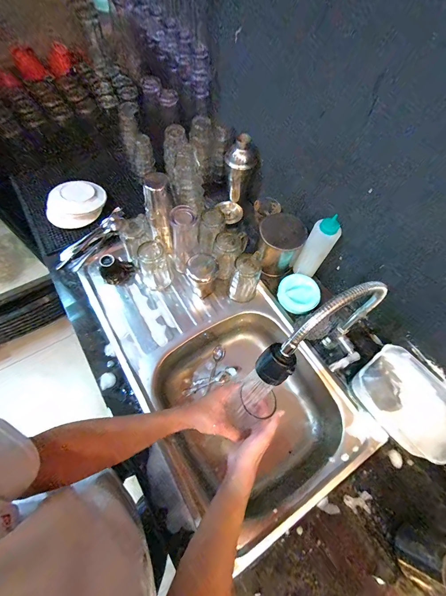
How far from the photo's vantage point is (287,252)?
0.677 metres

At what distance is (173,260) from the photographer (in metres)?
0.732

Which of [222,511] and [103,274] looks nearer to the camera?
[222,511]

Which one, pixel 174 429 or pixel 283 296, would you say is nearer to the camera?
pixel 174 429

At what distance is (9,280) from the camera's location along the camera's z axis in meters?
1.253

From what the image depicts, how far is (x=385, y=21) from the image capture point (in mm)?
511

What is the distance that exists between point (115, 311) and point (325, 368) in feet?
1.724

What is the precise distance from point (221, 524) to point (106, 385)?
0.341 metres

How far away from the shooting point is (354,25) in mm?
530

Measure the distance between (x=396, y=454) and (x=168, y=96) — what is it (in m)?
1.069

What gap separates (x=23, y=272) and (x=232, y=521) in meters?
1.347

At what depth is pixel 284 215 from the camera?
0.724 m

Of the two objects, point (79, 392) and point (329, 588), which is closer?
point (329, 588)

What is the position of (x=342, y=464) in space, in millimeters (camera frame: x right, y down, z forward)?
(237, 328, 542)

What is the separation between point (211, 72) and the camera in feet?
2.371

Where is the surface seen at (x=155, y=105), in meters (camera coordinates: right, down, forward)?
(-0.202, -0.577, 0.825)

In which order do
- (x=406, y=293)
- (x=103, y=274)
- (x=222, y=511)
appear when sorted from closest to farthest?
1. (x=222, y=511)
2. (x=406, y=293)
3. (x=103, y=274)

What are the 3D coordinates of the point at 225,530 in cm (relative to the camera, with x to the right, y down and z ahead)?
(0.4, 34.9, 41.3)

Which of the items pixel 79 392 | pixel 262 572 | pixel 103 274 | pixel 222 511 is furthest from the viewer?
pixel 79 392

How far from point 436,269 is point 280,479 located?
22.42 inches

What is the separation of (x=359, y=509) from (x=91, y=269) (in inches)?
30.90

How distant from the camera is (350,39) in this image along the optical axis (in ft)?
1.791

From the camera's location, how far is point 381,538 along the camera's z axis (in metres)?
0.498
